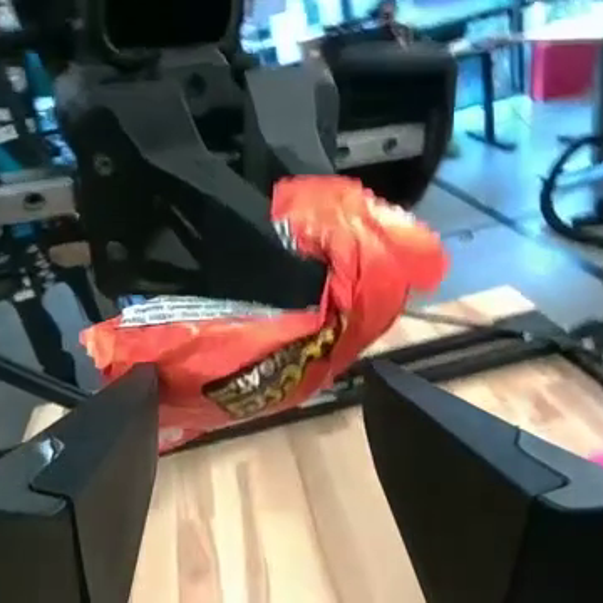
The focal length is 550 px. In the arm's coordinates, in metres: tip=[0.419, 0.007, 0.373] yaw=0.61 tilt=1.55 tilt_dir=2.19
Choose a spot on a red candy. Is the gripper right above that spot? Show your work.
Red candy: pixel (267, 342)
Spot straight below the gripper: below the picture
Error right in the picture ≈ 0.001 m
Error up in the picture ≈ -0.001 m
Picture right, in the arm's axes = (cos(yaw), sin(yaw)) = (cos(0.61), sin(0.61)) = (0.820, 0.573)
Picture up, in the arm's axes = (-sin(yaw), cos(yaw)) = (-0.573, 0.820)
Move = error right * picture right + error up * picture up = 0.001 * (0.820, 0.573) + (-0.001) * (-0.573, 0.820) = (0.001, 0.000) m
Target = tip + move = (0.419, 0.007) + (0.001, 0.000) = (0.420, 0.007) m
Length of the move = sqrt(0.001^2 + 0.000^2) = 0.001 m
Lined up (within 0.02 m)? 0.001 < 0.02, so yes
